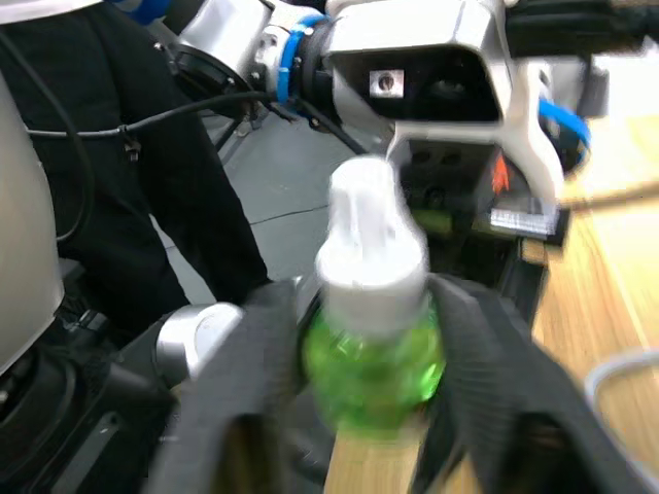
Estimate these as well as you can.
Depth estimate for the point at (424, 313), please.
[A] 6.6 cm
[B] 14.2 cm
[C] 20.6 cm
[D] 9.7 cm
D
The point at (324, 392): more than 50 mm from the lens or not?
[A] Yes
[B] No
A
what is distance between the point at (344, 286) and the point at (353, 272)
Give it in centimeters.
0.4 cm
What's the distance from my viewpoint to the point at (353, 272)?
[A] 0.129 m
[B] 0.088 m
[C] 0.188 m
B
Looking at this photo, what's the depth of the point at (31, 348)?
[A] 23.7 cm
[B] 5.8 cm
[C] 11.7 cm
A
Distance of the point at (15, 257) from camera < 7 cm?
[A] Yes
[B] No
B
